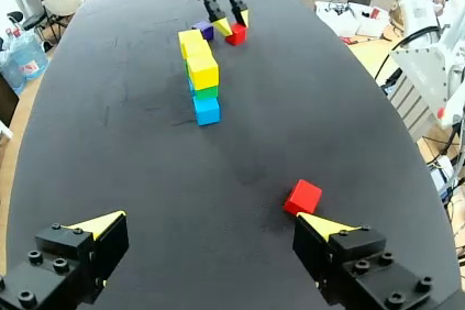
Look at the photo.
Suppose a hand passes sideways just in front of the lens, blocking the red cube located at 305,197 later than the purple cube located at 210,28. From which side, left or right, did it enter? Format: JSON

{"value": "left"}

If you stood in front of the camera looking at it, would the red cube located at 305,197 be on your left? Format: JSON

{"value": "yes"}

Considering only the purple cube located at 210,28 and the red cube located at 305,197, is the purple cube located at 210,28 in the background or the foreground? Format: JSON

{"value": "the background"}

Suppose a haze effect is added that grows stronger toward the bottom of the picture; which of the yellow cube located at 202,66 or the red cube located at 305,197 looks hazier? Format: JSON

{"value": "the red cube"}

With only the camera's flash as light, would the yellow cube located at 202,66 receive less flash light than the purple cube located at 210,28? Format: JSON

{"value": "no"}

